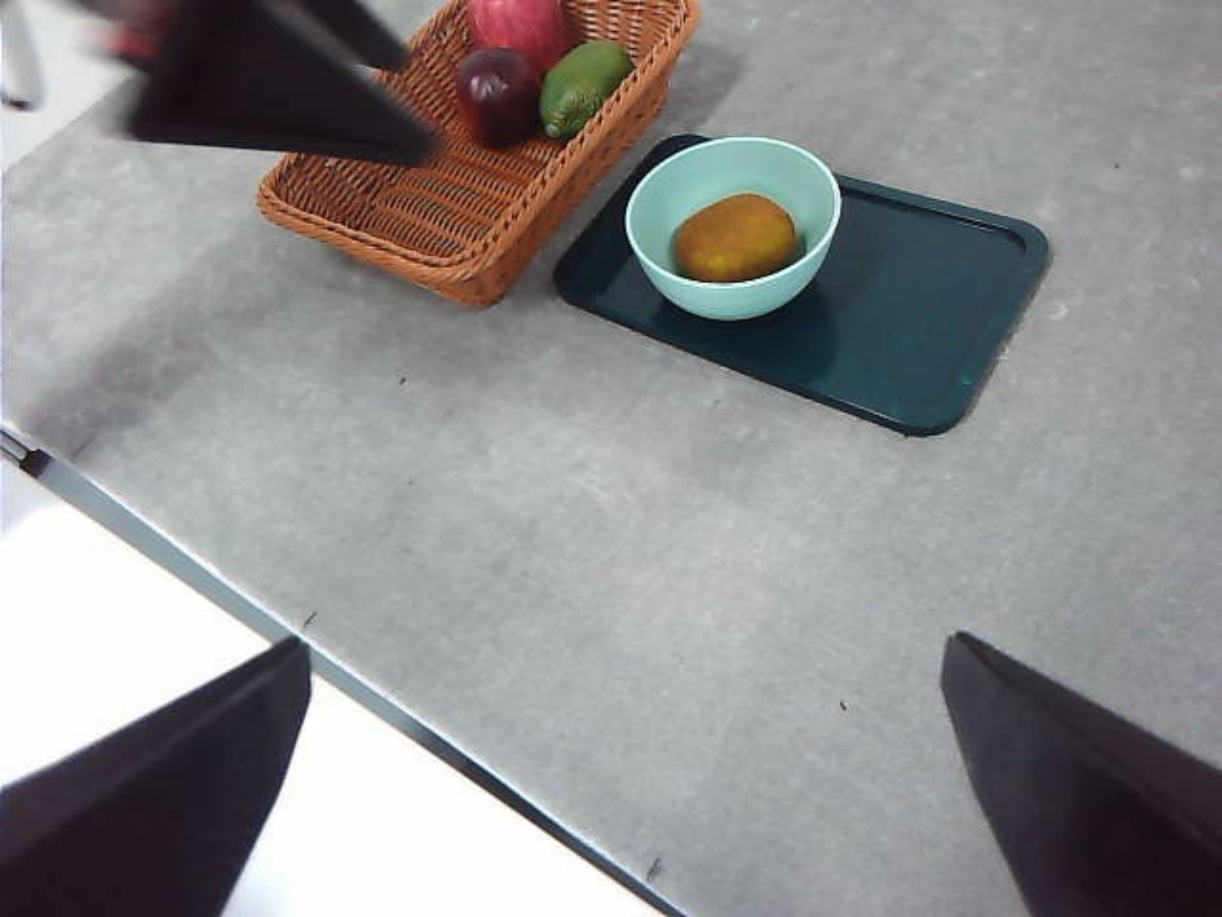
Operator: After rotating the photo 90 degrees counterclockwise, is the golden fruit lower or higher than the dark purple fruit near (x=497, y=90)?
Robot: Higher.
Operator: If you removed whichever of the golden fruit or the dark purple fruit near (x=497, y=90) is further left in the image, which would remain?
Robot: The golden fruit.
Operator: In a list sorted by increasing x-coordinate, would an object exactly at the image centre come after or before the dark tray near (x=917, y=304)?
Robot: Before.
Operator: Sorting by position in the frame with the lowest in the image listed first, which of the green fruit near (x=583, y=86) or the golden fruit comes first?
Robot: The golden fruit.
